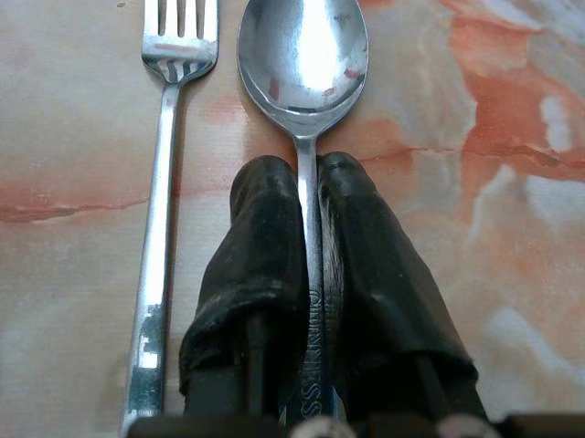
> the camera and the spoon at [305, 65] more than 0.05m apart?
yes
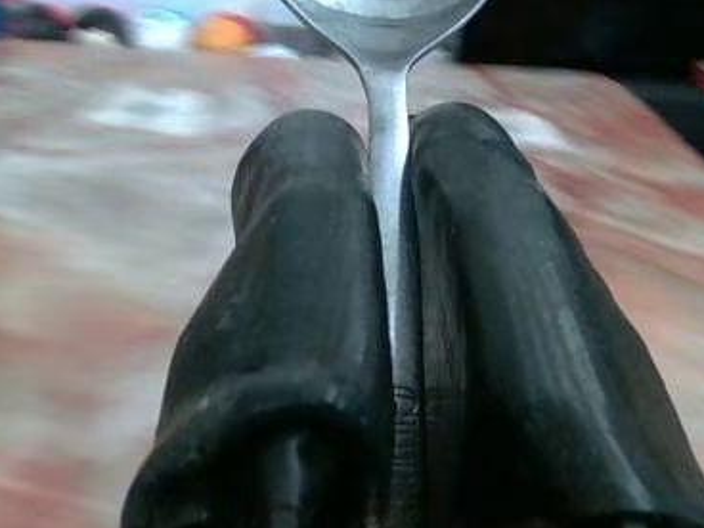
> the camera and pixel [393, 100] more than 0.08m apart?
yes
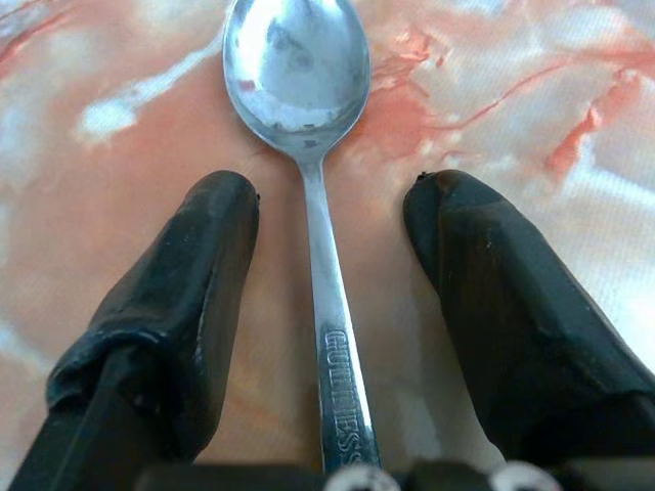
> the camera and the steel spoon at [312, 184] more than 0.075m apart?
yes
